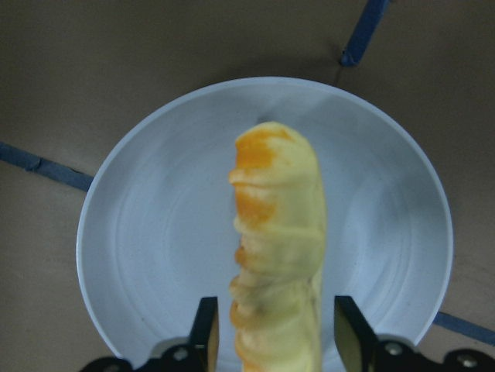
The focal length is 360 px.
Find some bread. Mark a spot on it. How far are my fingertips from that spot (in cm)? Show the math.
Where the fingertips would meet: pixel (275, 315), depth ≈ 16.0 cm
Bread: pixel (275, 176), depth ≈ 15.4 cm
Ahead = object depth - fingertip depth = 15.4 - 16.0 = -0.6 cm
Right of the fingertips ≈ 0.0 cm
Down from the fingertips ≈ -6.2 cm
Total distance = √(ahead² + right² + down²) = √((-0.6)² + 0.0² + (-6.2)²) = 6.2 cm
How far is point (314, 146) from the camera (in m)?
0.196
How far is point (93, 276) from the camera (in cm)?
19.6
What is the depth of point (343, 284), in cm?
22.1
